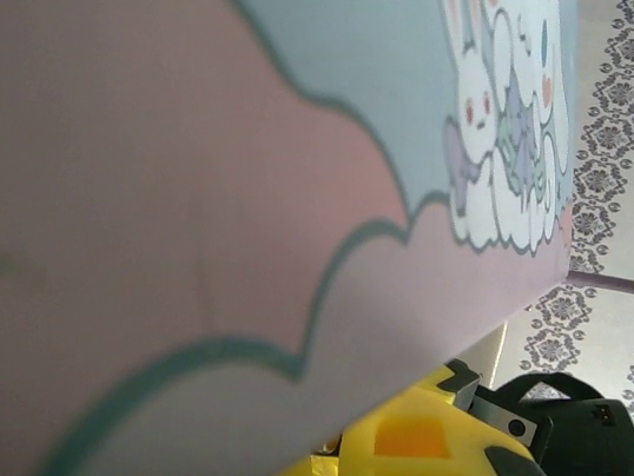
<question>is pixel (225, 437) more distant from the lens than pixel (607, 313)</question>
<answer>no</answer>
<question>Which sits in front relative to the camera, pixel (586, 15) or pixel (91, 361)?</question>
<answer>pixel (91, 361)</answer>
<question>In terms of depth, which comes first from the camera: pixel (585, 322) or pixel (410, 282)?</question>
<answer>pixel (410, 282)</answer>
